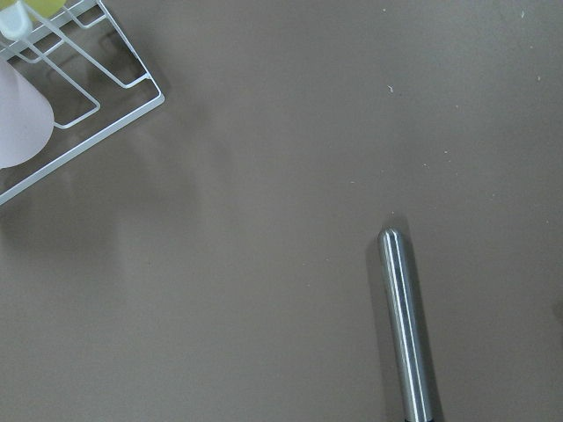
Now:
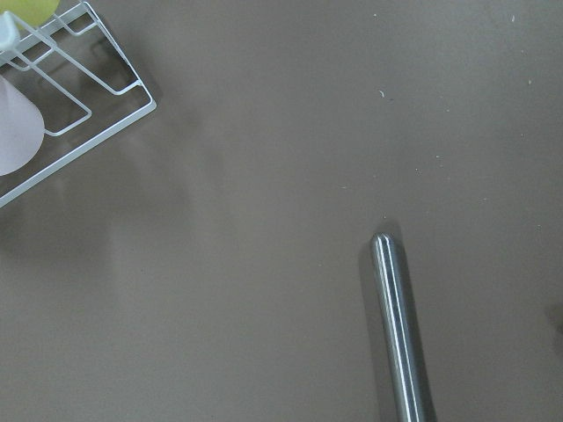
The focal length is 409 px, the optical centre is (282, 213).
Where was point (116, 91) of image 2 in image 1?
[125, 84]
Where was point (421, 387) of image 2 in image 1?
[428, 382]
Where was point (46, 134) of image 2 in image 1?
[55, 127]
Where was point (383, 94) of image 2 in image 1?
[391, 89]
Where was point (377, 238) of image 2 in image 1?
[385, 233]
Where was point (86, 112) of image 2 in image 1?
[95, 105]
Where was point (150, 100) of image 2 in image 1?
[159, 93]
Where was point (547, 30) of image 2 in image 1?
[557, 26]
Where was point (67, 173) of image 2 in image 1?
[75, 166]
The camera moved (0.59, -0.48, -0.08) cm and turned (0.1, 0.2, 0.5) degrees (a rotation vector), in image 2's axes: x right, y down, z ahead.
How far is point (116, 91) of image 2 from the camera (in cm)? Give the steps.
Match in image 1: (125, 84)
Lens distortion: small
With the camera's turn undone = (125, 84) rotated by (-0.1, -0.2, -0.5) degrees = (122, 86)
Parallax in x = 122 - 116 = 6 px, too small to triangulate
Estimated depth: about 40.4 cm
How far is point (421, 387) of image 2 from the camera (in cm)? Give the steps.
Match in image 1: (428, 382)
Lens distortion: small
With the camera's turn undone = (428, 382) rotated by (-0.1, -0.2, -0.5) degrees = (428, 381)
Parallax in x = 428 - 421 = 7 px, too small to triangulate
Estimated depth: about 37.6 cm
